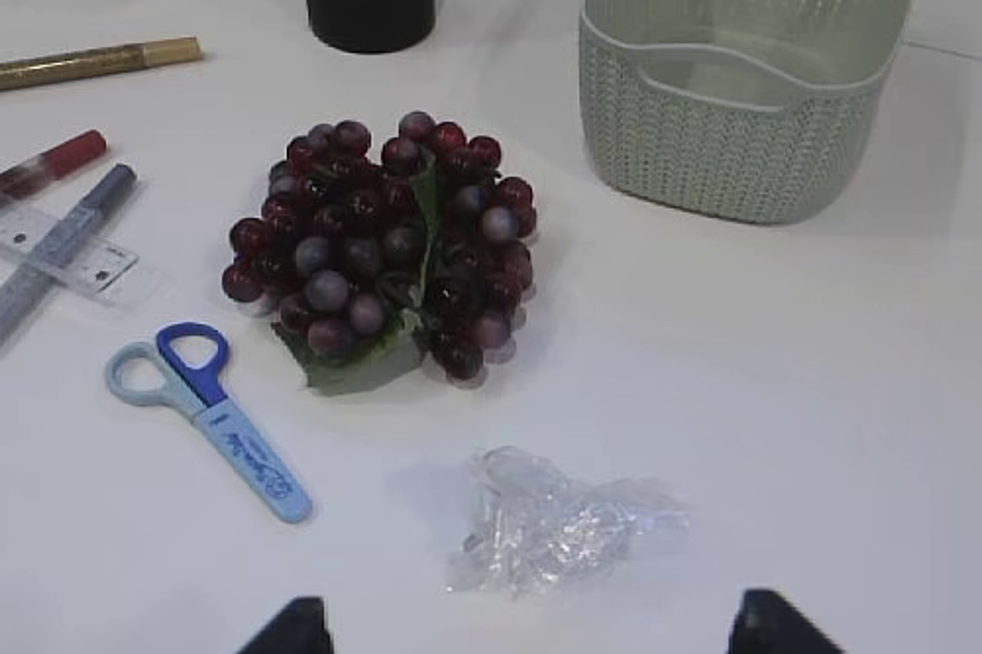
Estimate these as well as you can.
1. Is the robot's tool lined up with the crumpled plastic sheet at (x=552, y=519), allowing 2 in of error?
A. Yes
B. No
B.
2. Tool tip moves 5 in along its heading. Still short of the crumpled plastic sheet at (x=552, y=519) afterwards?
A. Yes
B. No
A.
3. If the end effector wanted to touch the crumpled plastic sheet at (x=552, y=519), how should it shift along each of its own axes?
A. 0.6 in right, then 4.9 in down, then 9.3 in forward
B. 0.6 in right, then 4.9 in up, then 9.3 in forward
A.
